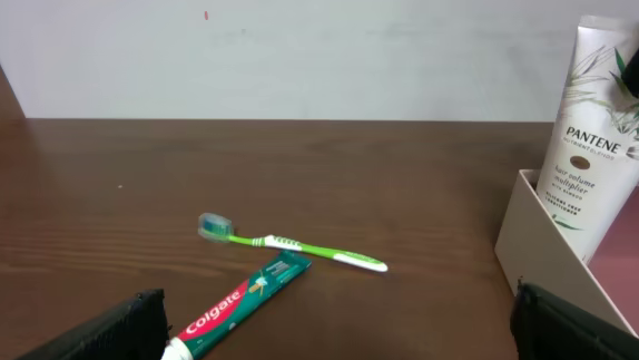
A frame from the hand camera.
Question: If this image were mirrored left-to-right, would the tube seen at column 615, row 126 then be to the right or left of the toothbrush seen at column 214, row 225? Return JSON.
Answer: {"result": "left"}

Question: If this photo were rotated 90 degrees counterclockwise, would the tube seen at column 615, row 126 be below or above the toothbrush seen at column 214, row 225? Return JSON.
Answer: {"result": "above"}

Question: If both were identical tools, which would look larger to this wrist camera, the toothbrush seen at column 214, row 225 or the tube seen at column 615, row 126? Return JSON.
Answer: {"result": "the tube"}

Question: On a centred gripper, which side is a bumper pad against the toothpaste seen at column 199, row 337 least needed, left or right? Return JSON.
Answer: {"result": "right"}

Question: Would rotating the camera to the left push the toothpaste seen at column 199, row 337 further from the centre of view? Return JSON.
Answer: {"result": "no"}

